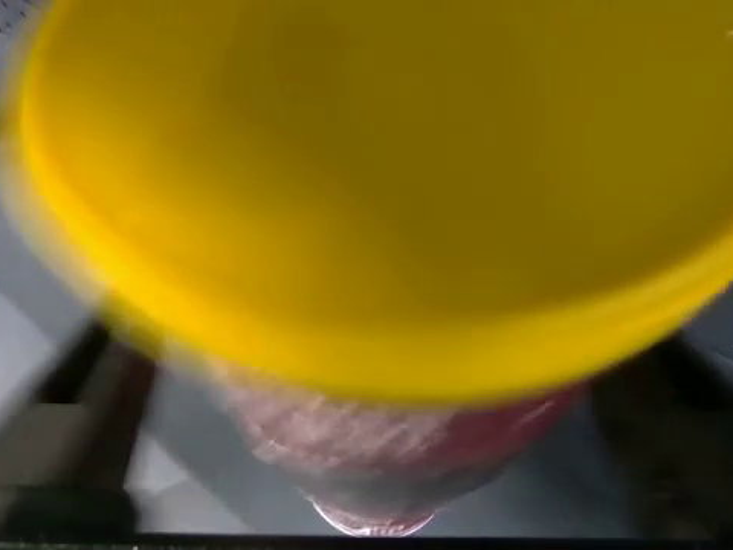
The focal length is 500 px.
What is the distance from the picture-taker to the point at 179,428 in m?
0.231

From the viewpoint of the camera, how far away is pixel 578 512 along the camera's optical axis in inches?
8.42

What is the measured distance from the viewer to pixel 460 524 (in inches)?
8.32

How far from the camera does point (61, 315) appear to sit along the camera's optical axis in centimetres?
26.5

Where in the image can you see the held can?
(402, 184)

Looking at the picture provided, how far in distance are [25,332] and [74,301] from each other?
29 mm

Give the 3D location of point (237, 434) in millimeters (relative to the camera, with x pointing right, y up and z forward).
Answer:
(-59, -73, 228)

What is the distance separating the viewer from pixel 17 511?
63 millimetres

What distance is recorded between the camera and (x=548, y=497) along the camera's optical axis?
0.217m

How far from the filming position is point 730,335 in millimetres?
186

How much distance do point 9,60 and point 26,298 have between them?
0.788 ft

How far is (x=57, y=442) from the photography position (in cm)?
7.0

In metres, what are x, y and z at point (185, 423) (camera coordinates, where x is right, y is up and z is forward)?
(-0.085, -0.070, 0.232)
